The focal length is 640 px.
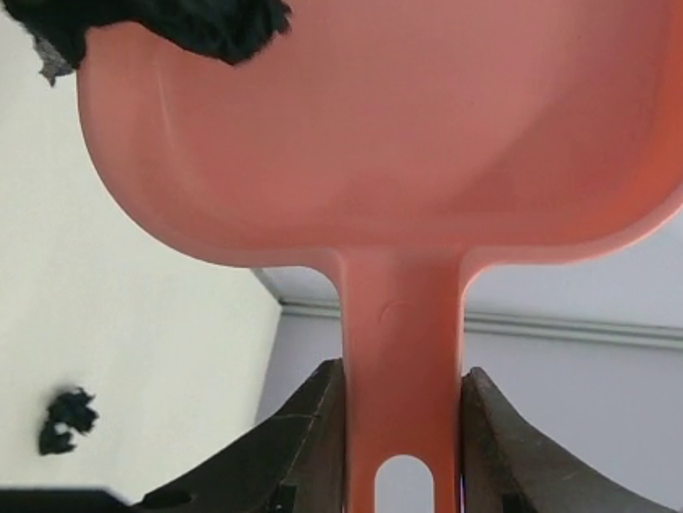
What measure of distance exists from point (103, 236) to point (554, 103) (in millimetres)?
610

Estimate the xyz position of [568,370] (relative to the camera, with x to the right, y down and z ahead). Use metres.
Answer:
(0.385, 0.194, 1.036)

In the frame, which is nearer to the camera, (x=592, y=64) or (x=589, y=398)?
(x=592, y=64)

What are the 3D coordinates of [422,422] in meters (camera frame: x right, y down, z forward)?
(0.017, 0.035, 0.129)

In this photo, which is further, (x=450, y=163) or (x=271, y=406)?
(x=271, y=406)

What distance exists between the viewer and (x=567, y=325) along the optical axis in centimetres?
105.9

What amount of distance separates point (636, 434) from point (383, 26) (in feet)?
3.243

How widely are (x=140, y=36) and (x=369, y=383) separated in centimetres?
9.7

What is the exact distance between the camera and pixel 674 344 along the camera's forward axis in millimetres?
1001

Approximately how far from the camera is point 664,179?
0.432 feet

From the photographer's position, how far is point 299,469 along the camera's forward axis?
84 millimetres

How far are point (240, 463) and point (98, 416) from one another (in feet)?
2.031

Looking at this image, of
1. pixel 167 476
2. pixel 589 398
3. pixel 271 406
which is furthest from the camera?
pixel 271 406

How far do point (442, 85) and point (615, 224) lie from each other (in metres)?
0.053

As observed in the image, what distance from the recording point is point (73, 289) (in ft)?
2.099

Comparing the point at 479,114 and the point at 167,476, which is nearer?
the point at 479,114

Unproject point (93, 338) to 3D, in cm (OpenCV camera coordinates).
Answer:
(-25.4, 8.5, 67.1)

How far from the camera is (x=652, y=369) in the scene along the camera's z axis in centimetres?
100.3

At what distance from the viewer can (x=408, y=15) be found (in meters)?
0.154

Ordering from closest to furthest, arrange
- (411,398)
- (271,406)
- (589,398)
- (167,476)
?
(411,398), (167,476), (589,398), (271,406)

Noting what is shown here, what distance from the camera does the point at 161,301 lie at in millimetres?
787

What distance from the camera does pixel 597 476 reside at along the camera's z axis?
0.258 feet

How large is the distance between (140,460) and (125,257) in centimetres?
24.3
